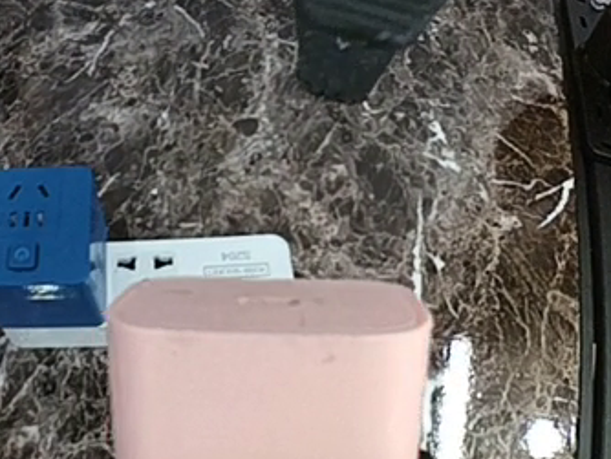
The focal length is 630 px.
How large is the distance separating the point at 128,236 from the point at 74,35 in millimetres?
178

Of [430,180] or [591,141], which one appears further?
[591,141]

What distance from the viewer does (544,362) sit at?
14.31 inches

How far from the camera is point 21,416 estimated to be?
0.30 m

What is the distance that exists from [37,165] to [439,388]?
28.1cm

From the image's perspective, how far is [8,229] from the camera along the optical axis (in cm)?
25.4

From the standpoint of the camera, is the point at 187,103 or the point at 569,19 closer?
the point at 187,103

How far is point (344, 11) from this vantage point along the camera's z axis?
0.07m

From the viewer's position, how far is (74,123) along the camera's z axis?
15.54 inches

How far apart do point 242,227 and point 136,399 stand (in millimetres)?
306

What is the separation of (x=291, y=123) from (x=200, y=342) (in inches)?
14.18

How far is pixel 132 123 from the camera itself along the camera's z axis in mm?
402

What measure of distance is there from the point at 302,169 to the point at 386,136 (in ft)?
0.22

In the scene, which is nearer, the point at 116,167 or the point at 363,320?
the point at 363,320

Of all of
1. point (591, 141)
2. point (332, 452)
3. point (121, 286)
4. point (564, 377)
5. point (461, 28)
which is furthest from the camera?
point (461, 28)

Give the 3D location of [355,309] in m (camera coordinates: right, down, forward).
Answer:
(0.006, 0.010, 0.080)

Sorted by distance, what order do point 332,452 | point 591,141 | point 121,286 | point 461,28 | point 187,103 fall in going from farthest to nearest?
point 461,28, point 591,141, point 187,103, point 121,286, point 332,452

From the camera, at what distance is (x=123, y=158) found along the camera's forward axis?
0.39 m

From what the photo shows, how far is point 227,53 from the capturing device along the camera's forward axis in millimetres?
445

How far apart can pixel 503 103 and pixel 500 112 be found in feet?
0.04

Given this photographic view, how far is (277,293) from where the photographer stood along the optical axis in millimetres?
86

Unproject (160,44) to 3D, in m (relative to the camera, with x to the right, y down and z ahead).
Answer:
(-0.107, -0.135, 0.440)

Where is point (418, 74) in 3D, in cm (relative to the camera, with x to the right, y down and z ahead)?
(8.7, -11.7, 46.4)
